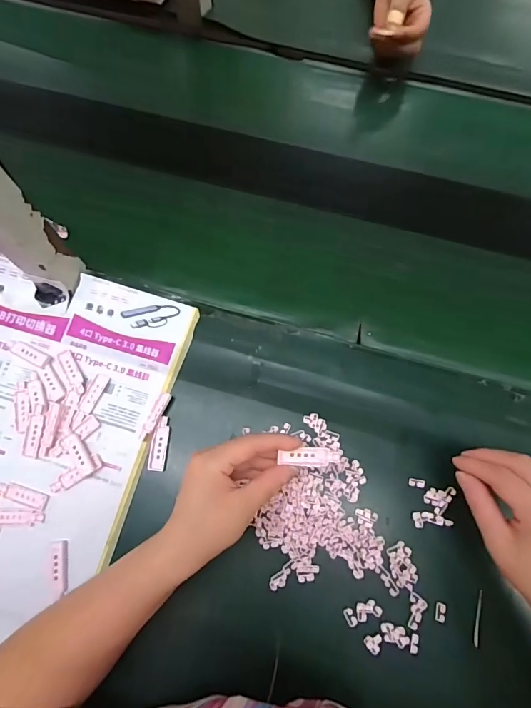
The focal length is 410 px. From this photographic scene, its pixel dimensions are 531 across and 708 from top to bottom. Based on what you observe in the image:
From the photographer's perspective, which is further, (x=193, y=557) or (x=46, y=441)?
(x=46, y=441)

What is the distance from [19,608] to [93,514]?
0.100 m

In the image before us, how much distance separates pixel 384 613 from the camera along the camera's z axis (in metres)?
0.379

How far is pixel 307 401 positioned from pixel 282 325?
9.0cm

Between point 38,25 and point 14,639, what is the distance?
816 mm

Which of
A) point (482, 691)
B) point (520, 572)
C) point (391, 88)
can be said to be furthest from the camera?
point (391, 88)

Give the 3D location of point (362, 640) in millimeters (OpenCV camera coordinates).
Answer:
(89, 263, 374)

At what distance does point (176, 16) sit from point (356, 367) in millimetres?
581

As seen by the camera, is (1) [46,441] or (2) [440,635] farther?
(1) [46,441]

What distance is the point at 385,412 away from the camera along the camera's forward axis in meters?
0.419

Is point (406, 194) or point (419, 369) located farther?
point (406, 194)

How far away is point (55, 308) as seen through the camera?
0.459 metres

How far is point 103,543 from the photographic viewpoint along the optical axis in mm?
401

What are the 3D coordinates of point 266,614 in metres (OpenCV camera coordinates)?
(0.001, 0.241, 0.378)

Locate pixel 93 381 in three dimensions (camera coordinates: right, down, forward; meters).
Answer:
(-0.185, 0.029, 0.438)

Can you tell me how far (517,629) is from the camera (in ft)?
1.223

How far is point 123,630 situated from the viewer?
32.9 cm

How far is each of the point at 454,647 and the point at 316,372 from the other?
28.3 centimetres

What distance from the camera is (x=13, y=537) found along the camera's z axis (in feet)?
1.314

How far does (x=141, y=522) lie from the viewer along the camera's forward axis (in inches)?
16.06

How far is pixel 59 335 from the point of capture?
455 mm

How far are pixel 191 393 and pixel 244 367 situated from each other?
64mm

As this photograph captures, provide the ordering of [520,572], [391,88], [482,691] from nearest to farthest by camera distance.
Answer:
1. [520,572]
2. [482,691]
3. [391,88]
